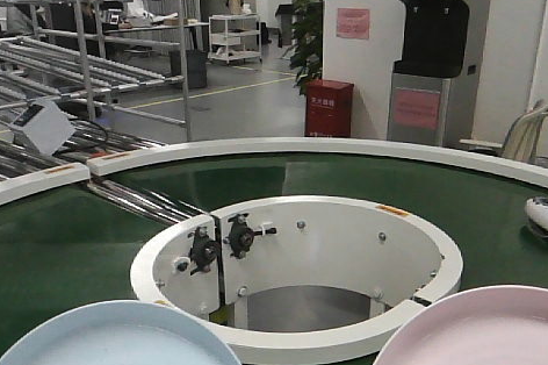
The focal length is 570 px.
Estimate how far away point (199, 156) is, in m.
1.765
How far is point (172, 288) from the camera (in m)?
1.184
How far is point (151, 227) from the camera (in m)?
1.306
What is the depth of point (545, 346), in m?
0.354
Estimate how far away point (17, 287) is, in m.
1.070
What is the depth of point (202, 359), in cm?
40.3
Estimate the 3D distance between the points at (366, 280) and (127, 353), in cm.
102.5
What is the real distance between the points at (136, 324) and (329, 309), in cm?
212.4
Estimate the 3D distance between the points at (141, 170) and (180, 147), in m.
0.147
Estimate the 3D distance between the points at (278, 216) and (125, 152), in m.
0.613
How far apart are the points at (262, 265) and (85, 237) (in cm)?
41.4
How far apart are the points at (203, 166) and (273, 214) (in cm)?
52.1
